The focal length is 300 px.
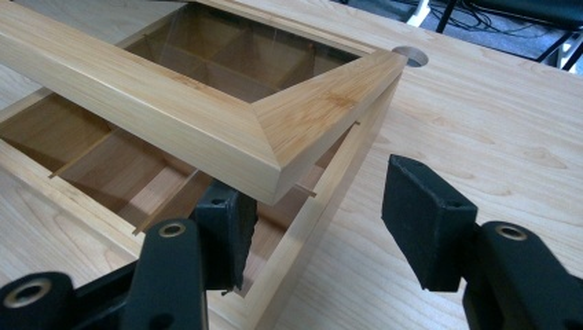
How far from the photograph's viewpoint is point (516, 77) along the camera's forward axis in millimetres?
381

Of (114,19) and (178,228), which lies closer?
(178,228)

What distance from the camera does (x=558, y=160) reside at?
0.978 feet

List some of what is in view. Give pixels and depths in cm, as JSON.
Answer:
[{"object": "lid", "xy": [171, 117], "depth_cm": 8.5}]

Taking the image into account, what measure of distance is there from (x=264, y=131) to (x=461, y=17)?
2124 mm

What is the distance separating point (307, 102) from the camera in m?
0.12

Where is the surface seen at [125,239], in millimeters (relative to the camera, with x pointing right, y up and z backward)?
(-86, -39, -155)

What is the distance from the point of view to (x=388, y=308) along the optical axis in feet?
0.68

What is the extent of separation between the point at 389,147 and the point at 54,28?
0.27 m

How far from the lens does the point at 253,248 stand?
229 millimetres

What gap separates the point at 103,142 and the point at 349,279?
19.7cm

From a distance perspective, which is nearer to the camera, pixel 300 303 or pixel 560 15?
pixel 300 303

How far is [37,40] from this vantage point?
11.6cm

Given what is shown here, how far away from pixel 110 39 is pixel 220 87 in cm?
24.3

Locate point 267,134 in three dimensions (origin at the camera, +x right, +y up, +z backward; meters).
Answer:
(-0.007, 0.009, -0.087)

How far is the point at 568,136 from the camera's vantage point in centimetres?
31.9

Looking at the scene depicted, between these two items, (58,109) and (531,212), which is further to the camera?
(531,212)

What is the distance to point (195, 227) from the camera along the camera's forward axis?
6.7 centimetres
